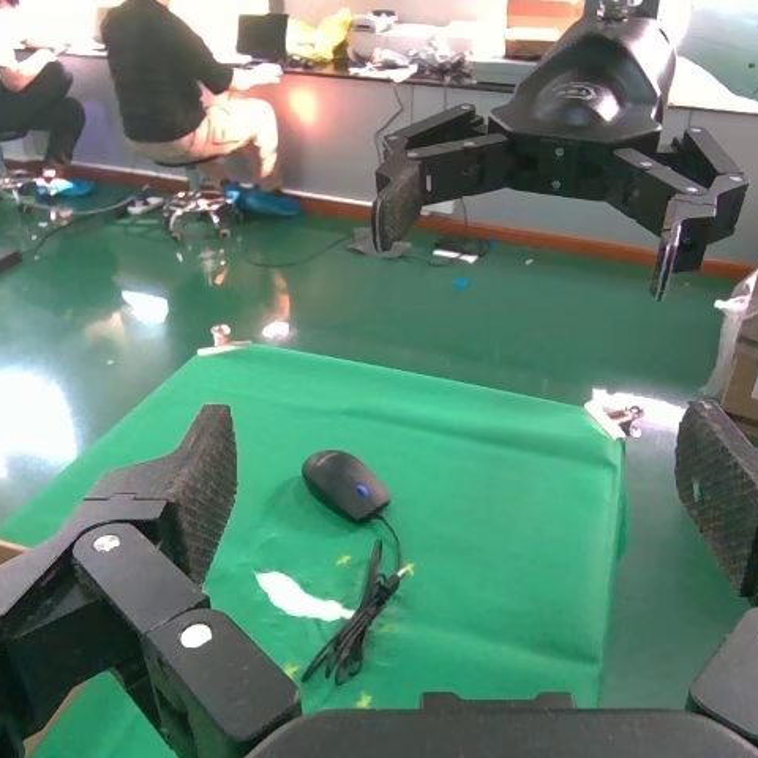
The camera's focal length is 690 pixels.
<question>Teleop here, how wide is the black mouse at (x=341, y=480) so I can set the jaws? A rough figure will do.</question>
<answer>Roughly 2 inches.</answer>
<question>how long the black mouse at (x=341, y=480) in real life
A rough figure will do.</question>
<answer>Roughly 4 inches at its longest.</answer>
